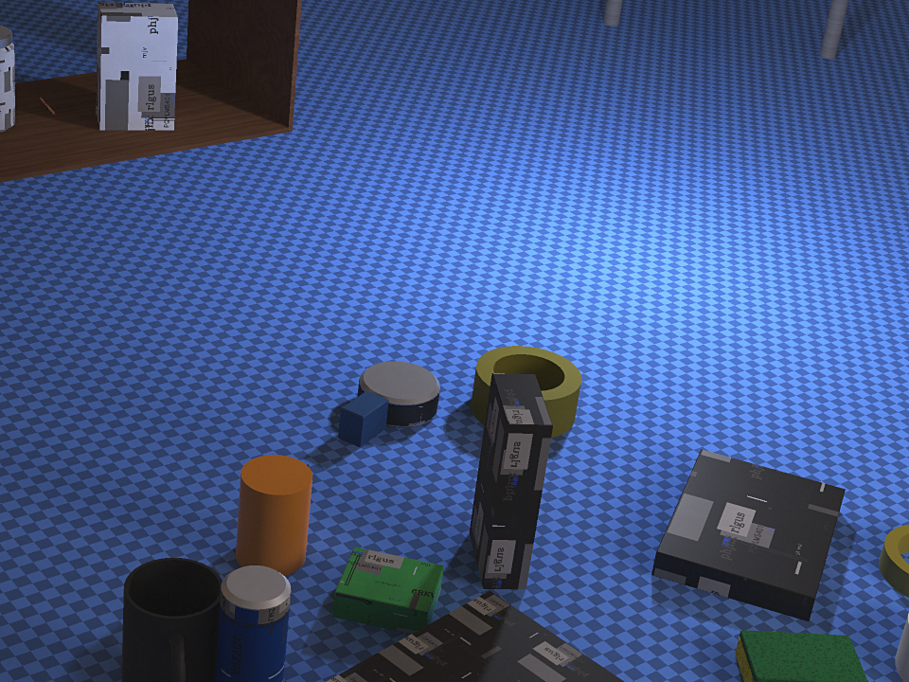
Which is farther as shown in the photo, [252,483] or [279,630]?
[252,483]

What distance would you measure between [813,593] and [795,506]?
0.460ft

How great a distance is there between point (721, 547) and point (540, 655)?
27.9 cm

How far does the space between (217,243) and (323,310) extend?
19.9 cm

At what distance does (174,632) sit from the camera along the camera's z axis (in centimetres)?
131.5

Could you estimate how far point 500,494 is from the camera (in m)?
1.508

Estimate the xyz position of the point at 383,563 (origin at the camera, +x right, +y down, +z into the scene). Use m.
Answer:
(-0.063, 0.197, 1.528)

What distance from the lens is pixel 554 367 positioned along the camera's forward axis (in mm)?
1840

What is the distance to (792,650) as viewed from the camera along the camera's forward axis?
1.488 meters

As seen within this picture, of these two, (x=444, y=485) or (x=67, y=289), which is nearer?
(x=444, y=485)

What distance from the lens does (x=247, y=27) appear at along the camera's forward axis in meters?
2.455

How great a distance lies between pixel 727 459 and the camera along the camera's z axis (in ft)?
5.728

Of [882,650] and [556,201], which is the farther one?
[556,201]

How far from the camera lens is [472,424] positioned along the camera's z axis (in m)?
1.802

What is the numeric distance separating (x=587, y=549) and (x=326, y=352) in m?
0.422

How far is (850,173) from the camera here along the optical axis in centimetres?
253.3

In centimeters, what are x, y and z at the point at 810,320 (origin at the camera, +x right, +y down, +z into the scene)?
(43.3, -2.5, 210.1)

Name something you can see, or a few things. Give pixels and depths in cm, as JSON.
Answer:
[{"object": "block", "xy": [363, 419], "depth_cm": 172.1}, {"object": "cylinder", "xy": [274, 513], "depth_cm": 150.5}]
